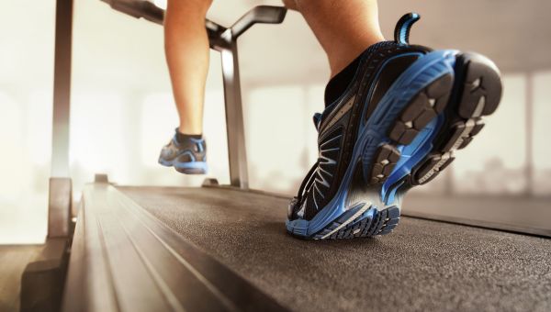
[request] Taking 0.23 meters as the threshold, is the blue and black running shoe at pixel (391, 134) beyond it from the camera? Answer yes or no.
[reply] yes
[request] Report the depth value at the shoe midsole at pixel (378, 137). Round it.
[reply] It's roughly 0.48 meters from the lens.
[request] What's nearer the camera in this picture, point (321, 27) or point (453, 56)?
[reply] Should be point (453, 56).
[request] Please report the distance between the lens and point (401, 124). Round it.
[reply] Approximately 0.45 meters.
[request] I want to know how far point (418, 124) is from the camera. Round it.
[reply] Roughly 0.45 meters from the viewpoint.
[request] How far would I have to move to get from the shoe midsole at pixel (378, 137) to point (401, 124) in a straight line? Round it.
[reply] ~0.03 meters
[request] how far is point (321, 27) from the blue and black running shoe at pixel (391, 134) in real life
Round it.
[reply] I get 0.22 meters.
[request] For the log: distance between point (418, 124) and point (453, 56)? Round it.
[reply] 0.07 meters
